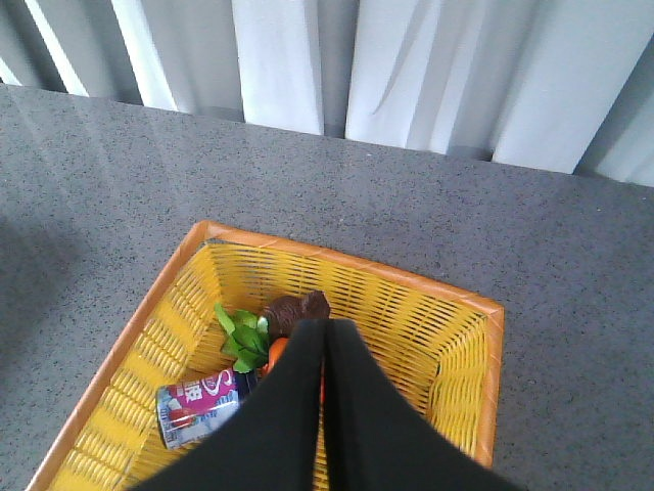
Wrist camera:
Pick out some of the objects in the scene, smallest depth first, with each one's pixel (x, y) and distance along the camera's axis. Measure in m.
- pink and white can: [187, 411]; 0.381 m
- yellow plastic crate: [439, 344]; 0.454 m
- white curtain: [565, 86]; 0.508 m

